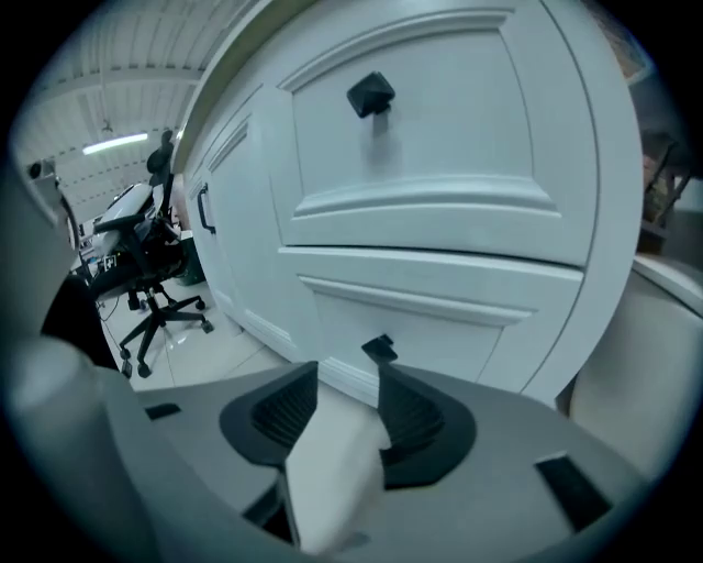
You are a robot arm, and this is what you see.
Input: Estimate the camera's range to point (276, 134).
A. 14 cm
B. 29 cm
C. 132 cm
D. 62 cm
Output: A
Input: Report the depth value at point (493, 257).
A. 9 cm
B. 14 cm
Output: A
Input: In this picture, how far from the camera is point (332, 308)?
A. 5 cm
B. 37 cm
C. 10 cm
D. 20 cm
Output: D
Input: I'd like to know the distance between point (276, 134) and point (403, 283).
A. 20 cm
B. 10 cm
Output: A
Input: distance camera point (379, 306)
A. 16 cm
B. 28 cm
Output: A
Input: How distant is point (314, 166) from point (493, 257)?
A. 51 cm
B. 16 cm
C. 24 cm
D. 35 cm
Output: B
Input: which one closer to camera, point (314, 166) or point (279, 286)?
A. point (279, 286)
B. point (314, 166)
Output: B
